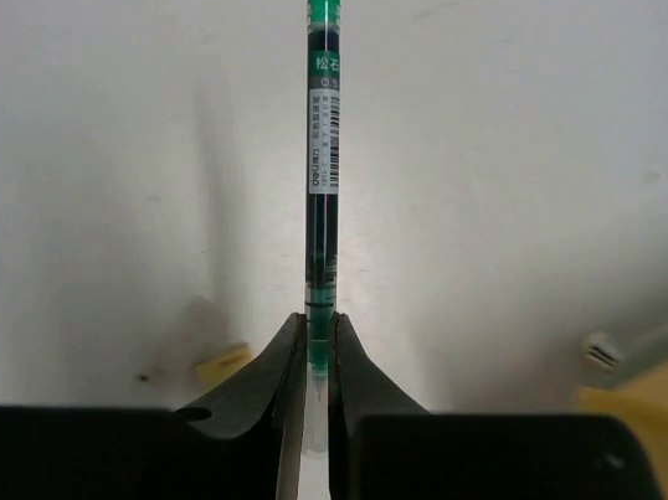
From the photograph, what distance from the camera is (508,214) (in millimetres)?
308

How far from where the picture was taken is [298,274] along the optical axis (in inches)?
11.02

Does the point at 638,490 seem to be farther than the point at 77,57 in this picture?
No

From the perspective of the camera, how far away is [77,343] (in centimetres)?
25.5

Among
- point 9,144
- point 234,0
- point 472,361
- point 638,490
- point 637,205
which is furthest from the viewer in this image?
point 637,205

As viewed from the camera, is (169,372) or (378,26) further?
(378,26)

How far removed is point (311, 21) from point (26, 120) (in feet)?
0.636

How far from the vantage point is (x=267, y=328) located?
0.275 metres

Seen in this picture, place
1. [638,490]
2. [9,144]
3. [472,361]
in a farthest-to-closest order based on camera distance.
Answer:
[472,361], [9,144], [638,490]

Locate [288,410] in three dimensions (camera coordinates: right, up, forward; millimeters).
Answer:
(-8, -30, 88)

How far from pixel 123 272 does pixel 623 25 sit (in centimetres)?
35.6

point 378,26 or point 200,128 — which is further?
point 378,26

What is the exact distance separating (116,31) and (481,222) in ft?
0.769

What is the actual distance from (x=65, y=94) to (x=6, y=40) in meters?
0.037

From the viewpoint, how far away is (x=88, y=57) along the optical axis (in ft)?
0.855

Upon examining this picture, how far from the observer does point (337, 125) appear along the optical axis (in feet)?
0.439

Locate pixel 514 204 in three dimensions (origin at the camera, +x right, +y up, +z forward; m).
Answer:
(0.115, 0.029, 0.309)

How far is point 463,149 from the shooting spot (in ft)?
0.993

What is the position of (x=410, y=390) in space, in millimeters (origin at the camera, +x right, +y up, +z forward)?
(46, -85, 292)

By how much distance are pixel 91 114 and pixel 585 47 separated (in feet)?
1.010

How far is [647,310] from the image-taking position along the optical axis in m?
0.327

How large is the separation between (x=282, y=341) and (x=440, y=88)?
9.21 inches

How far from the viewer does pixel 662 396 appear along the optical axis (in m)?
0.185
